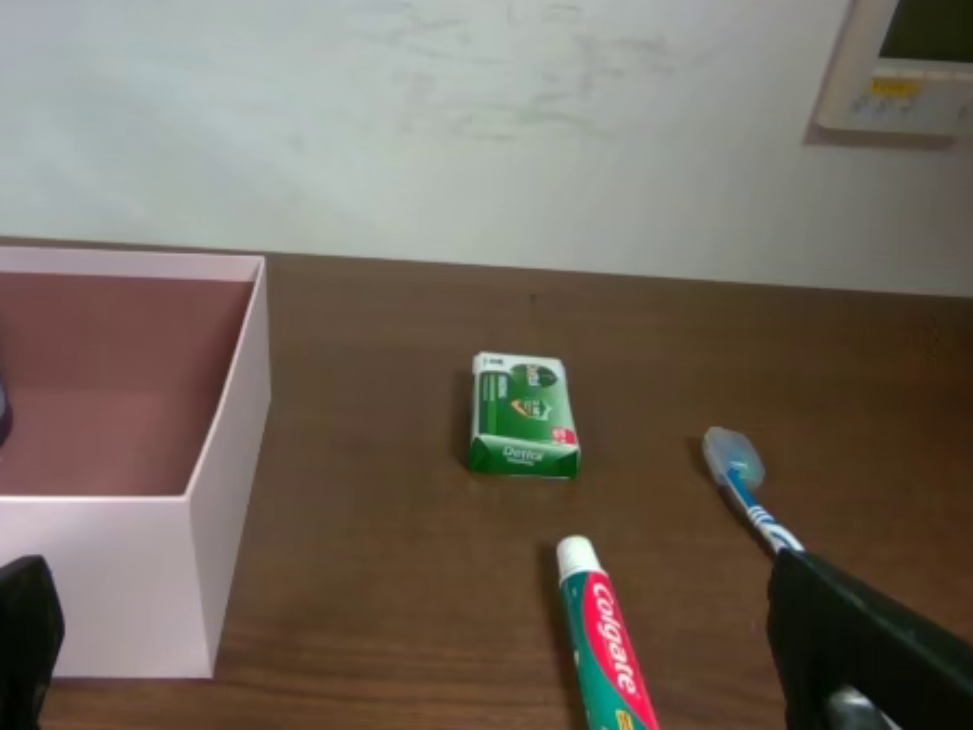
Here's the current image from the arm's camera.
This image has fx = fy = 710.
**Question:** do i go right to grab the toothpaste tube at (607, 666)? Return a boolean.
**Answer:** true

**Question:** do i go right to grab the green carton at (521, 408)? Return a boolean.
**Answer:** true

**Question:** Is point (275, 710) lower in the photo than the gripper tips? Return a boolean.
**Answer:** true

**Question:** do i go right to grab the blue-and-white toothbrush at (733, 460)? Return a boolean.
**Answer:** true

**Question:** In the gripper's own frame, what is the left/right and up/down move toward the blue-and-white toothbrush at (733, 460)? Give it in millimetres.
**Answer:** 181 millimetres to the right; 148 millimetres down

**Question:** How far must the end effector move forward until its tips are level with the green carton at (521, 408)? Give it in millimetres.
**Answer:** 264 millimetres

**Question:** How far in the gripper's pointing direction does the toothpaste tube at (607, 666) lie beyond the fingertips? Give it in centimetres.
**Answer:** 11.3 centimetres

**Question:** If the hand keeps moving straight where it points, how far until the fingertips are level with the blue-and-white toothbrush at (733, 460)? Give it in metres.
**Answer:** 0.248 metres

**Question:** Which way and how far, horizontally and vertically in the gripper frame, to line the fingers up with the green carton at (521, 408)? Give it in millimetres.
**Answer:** 66 millimetres to the right; 124 millimetres down

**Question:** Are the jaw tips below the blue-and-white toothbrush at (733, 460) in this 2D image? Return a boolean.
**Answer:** true

